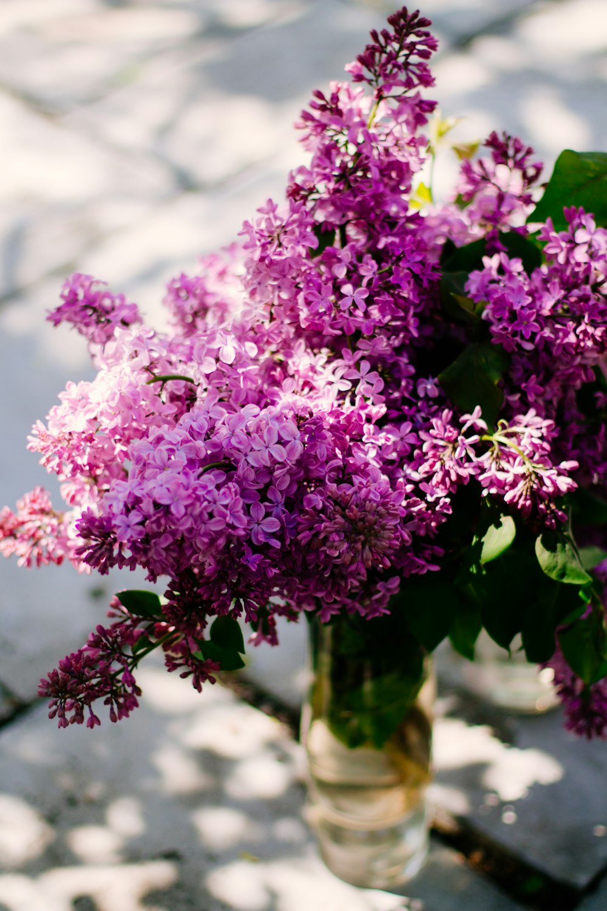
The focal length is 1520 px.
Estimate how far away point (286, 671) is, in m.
1.039
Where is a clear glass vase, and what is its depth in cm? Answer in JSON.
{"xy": [368, 749], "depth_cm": 79.7}
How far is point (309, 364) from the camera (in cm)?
63.7
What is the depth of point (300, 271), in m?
0.634
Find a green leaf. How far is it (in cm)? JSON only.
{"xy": [503, 597], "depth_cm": 67.2}
